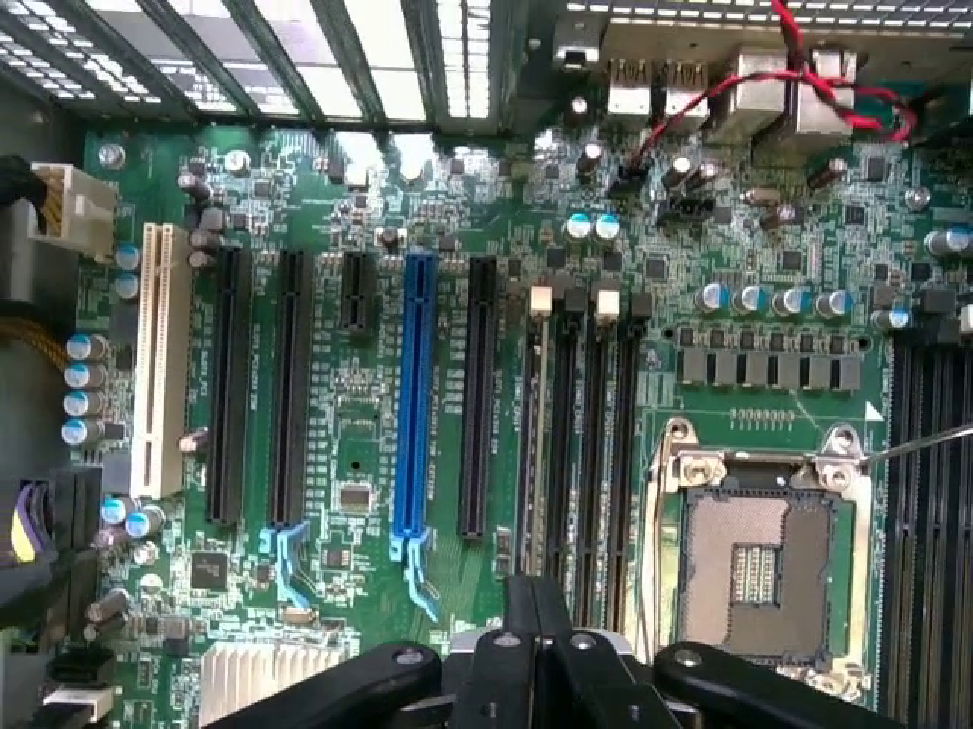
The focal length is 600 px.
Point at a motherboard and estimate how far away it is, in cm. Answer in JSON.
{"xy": [406, 371], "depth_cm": 19.2}
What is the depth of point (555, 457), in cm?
20.0
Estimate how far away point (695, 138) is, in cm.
20.1
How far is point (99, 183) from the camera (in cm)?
19.0
